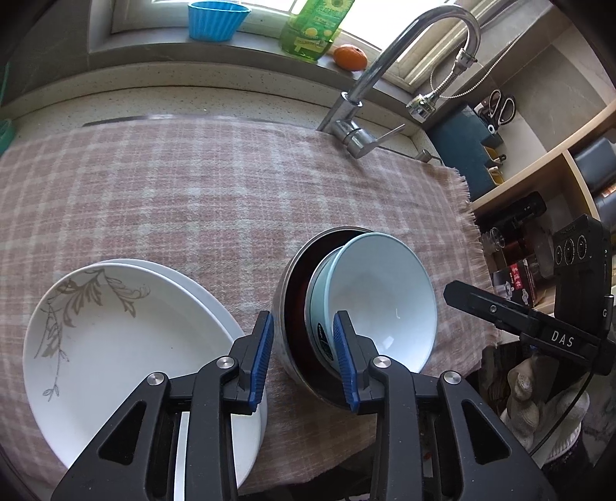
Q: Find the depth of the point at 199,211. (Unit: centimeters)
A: 20.7 centimeters
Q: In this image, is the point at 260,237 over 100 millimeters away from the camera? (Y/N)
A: Y
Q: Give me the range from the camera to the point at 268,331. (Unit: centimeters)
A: 10.5 centimeters
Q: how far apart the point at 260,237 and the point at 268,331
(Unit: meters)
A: 0.133 meters
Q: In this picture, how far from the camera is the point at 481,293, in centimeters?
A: 12.5 centimeters
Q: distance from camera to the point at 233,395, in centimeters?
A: 6.5 centimeters
